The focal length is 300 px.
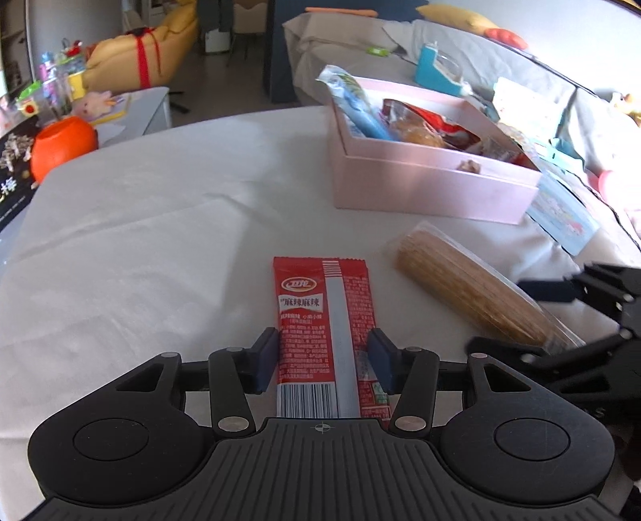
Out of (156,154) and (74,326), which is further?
(156,154)

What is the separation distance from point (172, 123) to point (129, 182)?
159.7 centimetres

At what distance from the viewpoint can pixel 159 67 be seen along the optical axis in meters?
1.21

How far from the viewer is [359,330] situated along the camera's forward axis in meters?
0.15

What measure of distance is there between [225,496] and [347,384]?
10.3 cm

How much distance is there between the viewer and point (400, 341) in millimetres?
170

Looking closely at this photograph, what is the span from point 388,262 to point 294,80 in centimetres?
160.5

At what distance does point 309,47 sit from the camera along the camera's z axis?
1253 millimetres

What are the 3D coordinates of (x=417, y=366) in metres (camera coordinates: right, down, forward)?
(0.032, 0.034, 0.093)

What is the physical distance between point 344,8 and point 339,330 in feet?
6.22

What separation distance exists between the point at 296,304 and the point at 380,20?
1.81m

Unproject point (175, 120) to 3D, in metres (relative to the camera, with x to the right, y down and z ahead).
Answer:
(-0.891, -0.879, 1.519)

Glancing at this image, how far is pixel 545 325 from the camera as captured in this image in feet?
0.51

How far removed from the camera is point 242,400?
0.07 metres

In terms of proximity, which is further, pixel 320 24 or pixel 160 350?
pixel 320 24

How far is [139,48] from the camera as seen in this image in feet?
3.36

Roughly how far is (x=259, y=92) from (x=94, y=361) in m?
2.19

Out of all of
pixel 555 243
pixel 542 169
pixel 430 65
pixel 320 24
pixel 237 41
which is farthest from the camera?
pixel 237 41

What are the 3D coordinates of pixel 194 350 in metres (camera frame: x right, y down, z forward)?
(-0.071, 0.048, 0.153)

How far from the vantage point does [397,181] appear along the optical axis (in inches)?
8.91

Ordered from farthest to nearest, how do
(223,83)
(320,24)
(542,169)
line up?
(223,83) > (320,24) > (542,169)

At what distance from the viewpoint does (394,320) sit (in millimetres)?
179

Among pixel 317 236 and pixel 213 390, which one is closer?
pixel 213 390
